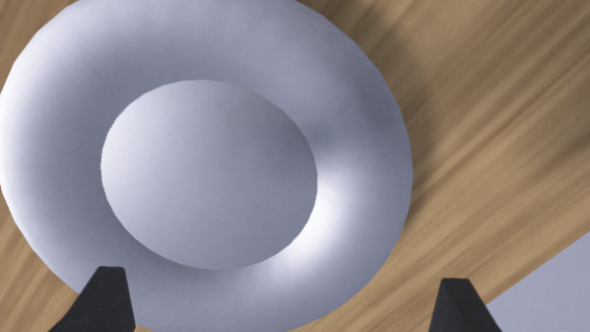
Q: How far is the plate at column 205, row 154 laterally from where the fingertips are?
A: Left 31 mm.
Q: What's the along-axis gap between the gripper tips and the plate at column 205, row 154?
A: 55 mm.
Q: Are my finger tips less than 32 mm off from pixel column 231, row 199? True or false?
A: False.
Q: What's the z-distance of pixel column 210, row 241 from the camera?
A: 167 mm.
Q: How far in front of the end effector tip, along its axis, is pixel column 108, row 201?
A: 55 mm.
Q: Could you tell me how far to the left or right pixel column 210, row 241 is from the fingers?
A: Left 32 mm.
